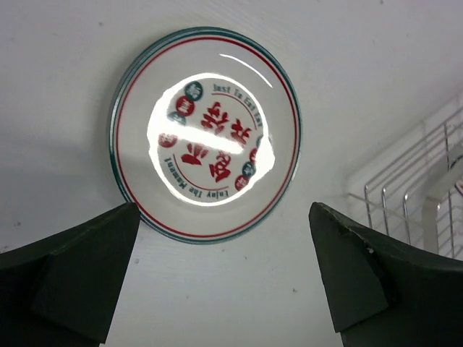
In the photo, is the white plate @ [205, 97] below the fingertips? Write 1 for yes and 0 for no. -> 0
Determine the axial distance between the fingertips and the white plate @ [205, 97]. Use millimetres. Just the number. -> 125
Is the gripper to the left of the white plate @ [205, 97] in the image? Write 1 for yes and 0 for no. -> 0
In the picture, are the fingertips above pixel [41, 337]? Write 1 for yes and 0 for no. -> 1
